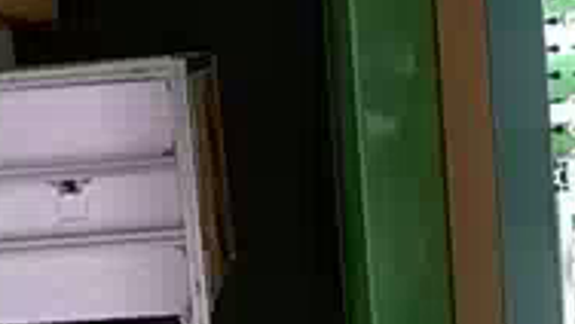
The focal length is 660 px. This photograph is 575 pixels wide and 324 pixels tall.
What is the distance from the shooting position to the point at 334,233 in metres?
1.276

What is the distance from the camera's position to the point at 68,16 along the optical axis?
1.234 metres

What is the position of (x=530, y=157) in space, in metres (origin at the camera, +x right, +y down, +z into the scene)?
(0.126, -0.003, 0.338)

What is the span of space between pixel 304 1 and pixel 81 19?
16.57 inches

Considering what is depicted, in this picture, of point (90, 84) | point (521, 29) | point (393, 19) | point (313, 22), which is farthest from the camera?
point (313, 22)

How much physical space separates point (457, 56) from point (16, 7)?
0.742 metres

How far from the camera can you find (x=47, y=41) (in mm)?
1241

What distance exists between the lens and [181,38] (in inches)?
48.50

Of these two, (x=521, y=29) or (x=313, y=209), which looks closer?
(x=521, y=29)

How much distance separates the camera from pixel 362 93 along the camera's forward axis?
0.462 meters

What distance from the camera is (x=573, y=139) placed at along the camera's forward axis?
119.9cm

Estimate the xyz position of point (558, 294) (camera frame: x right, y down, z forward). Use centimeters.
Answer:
(14.2, 6.9, 34.7)

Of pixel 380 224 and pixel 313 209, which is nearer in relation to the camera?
pixel 380 224

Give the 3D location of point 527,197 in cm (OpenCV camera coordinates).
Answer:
(12.5, 1.8, 34.1)

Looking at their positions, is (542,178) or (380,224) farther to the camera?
(380,224)

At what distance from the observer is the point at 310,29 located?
1221 mm

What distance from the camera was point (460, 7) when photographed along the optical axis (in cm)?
42.4

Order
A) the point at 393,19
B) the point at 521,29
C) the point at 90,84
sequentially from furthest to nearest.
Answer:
the point at 90,84 → the point at 393,19 → the point at 521,29

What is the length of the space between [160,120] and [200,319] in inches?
10.54

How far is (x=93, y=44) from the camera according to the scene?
1.239m

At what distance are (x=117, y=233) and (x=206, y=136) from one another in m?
0.178

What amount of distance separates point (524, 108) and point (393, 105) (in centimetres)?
13.7

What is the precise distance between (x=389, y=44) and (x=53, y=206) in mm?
580
